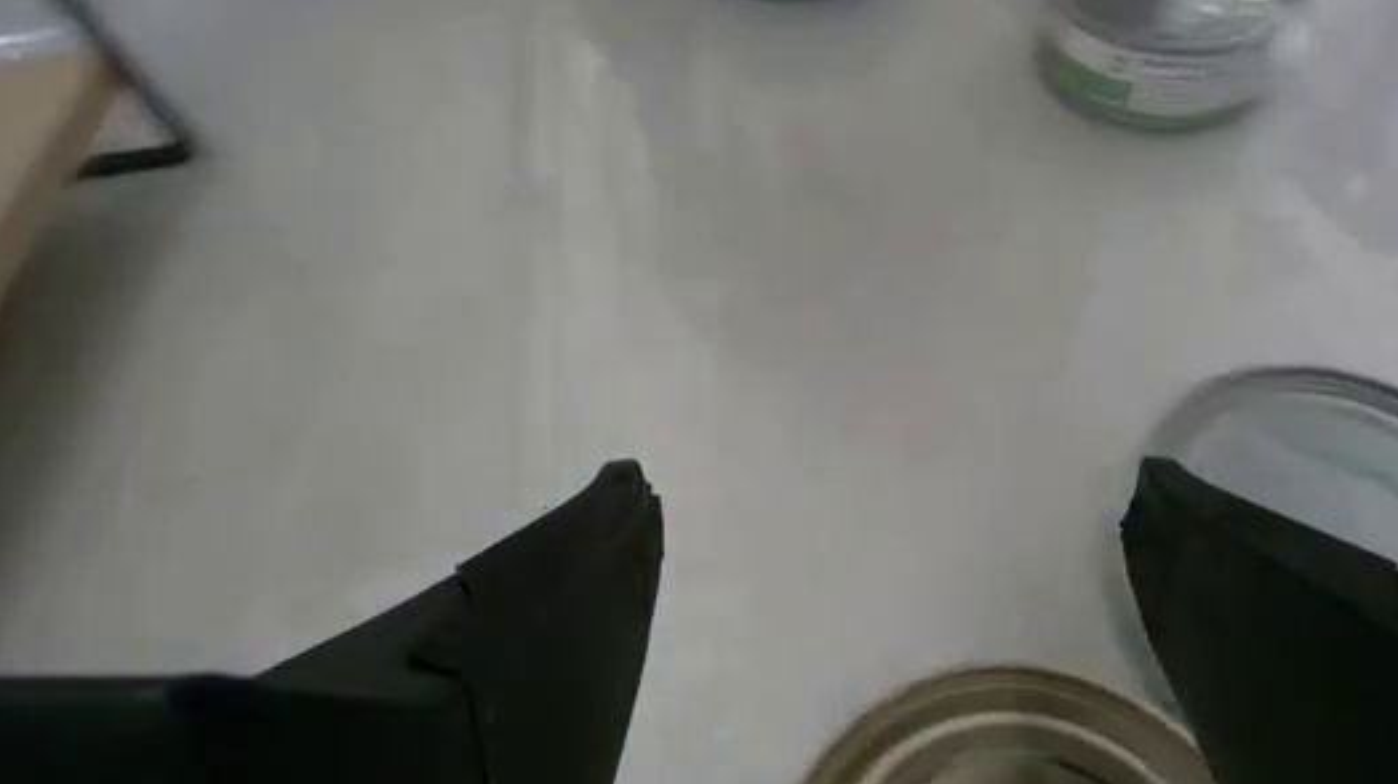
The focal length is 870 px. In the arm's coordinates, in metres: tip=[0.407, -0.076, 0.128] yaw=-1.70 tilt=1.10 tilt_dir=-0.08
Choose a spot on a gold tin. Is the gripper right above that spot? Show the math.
Gold tin: pixel (1001, 764)
Going straight down, the gripper lands at: (897, 702)
Gap right in the picture ≈ 0.018 m
Gap up in the picture ≈ -0.011 m
Picture right, in the arm's axes = (cos(yaw), sin(yaw)) = (cos(-1.70), sin(-1.70)) = (-0.129, -0.992)
Picture up, in the arm's axes = (-sin(yaw), cos(yaw)) = (0.992, -0.129)
Move = gap right × picture right + gap up × picture up = 0.018 × (-0.129, -0.992) + (-0.011) × (0.992, -0.129) = (-0.013, -0.016) m
New position = tip + move = (0.407, -0.076) + (-0.013, -0.016) = (0.394, -0.092) m
Distance to move = √((-0.013)² + (-0.016)²) = 0.021 m
Lined up (within 0.02 m)? 0.021 ≥ 0.02, so no
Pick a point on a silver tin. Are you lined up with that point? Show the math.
Silver tin: pixel (1361, 497)
Going straight down, the gripper lands at: (897, 702)
Gap right in the picture ≈ 0.102 m
Gap up in the picture ≈ 0.043 m
Picture right, in the arm's axes = (cos(yaw), sin(yaw)) = (cos(-1.70), sin(-1.70)) = (-0.129, -0.992)
Picture up, in the arm's axes = (-sin(yaw), cos(yaw)) = (0.992, -0.129)
Move = gap right × picture right + gap up × picture up = 0.102 × (-0.129, -0.992) + 0.043 × (0.992, -0.129) = (0.029, -0.107) m
New position = tip + move = (0.407, -0.076) + (0.029, -0.107) = (0.436, -0.183) m
Distance to move = √(0.029² + (-0.107)²) = 0.111 m
Lined up (within 0.02 m)? 0.111 ≥ 0.02, so no
